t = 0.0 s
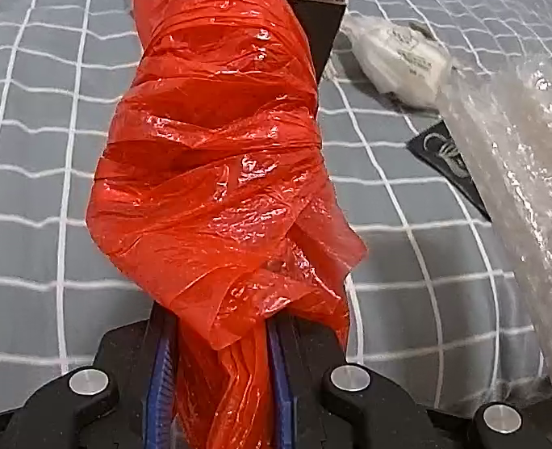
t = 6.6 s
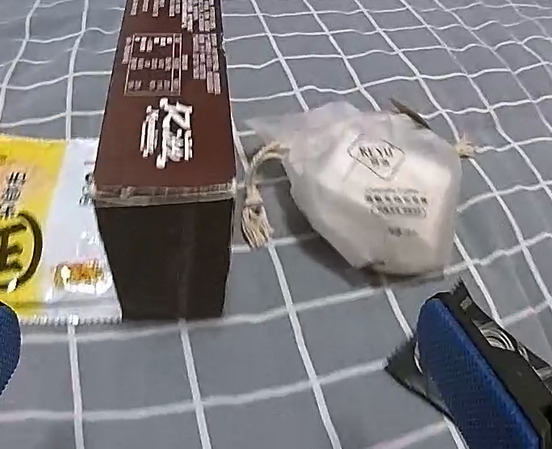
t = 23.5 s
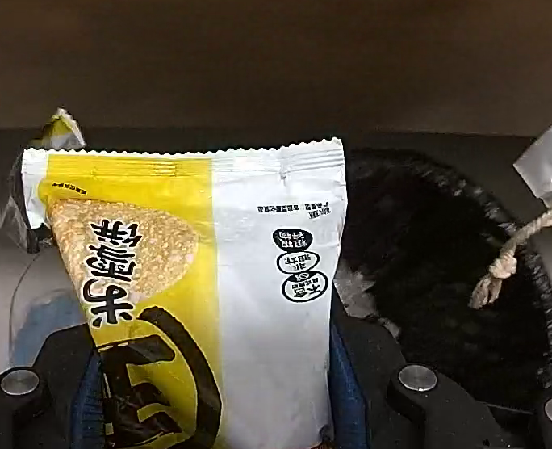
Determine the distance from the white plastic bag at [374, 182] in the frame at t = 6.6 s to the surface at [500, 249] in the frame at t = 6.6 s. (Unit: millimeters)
92mm or so.

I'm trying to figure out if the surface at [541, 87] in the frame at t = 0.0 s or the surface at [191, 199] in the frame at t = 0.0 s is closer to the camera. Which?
The surface at [191, 199] in the frame at t = 0.0 s is closer.

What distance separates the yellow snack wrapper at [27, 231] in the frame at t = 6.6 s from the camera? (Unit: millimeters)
214mm from the camera.

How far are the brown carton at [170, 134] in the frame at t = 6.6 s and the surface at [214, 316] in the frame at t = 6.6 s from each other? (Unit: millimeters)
Just about 89mm.

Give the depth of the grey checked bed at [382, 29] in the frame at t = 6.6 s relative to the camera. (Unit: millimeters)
About 393mm from the camera.

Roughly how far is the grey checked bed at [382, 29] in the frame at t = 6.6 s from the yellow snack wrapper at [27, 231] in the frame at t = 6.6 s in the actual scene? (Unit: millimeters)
My estimate is 323mm.

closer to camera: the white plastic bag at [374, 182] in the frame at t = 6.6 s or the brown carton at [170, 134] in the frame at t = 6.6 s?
The brown carton, by the look of it.

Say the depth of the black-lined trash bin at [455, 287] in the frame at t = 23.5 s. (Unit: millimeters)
The depth is 399mm.

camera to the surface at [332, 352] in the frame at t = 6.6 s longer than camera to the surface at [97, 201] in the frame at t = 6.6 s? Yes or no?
Yes.

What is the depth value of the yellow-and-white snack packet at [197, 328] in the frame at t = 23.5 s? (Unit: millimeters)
The depth is 94mm.

